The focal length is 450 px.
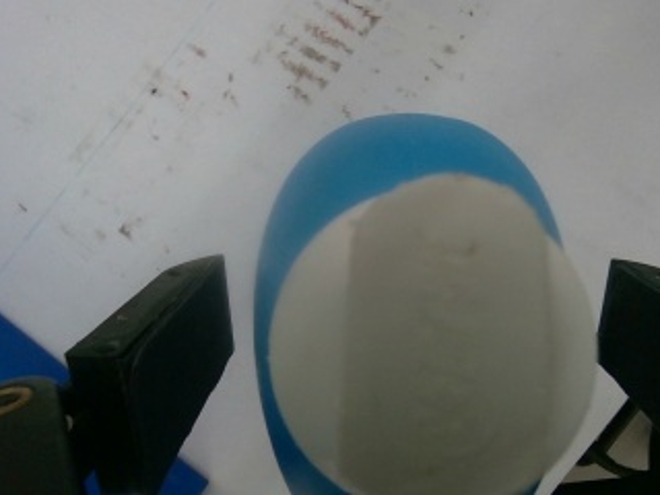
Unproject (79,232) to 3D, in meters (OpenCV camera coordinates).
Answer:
(-0.133, -0.008, 0.248)

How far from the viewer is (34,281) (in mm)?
250

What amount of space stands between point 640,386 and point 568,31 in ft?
0.693

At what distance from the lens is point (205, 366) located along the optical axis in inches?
3.65

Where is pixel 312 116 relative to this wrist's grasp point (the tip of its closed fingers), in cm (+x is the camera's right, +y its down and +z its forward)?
(-2.8, -7.5, 12.5)

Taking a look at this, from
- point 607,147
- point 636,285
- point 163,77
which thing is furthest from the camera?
point 163,77

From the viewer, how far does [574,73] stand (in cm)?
22.2

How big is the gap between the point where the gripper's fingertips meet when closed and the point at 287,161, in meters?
0.142

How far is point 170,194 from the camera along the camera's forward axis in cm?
24.3

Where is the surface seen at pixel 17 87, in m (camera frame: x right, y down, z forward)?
(-0.168, -0.086, 0.253)

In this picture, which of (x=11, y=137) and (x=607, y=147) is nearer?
(x=607, y=147)

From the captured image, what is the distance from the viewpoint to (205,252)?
240mm

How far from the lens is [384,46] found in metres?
0.233

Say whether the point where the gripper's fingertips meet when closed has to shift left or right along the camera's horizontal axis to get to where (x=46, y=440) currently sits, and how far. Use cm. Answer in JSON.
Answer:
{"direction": "left", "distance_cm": 5.4}

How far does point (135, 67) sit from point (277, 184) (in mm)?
100

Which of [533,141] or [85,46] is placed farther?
[85,46]

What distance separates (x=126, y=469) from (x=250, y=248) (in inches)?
6.82

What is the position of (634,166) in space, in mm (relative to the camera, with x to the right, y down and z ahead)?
(158, -42, 218)

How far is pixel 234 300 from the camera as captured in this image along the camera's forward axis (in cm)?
23.8

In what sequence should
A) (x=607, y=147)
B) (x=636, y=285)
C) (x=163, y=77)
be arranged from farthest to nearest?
1. (x=163, y=77)
2. (x=607, y=147)
3. (x=636, y=285)

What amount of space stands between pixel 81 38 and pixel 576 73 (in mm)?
265

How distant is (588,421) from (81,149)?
0.302 metres

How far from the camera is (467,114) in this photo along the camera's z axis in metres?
0.228

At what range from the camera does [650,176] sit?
217 millimetres

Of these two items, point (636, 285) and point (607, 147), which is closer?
point (636, 285)

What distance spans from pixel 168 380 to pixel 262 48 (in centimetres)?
20.7

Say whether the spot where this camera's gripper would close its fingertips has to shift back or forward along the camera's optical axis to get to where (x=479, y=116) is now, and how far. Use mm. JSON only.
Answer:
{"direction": "forward", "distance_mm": 116}
